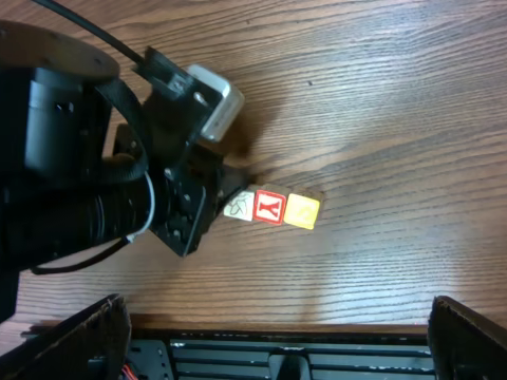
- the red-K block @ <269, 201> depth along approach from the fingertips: 0.216 m.
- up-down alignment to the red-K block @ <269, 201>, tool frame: 0.073 m down.
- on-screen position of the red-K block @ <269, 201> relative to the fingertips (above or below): Above.
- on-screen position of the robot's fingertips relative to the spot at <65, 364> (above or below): Above.
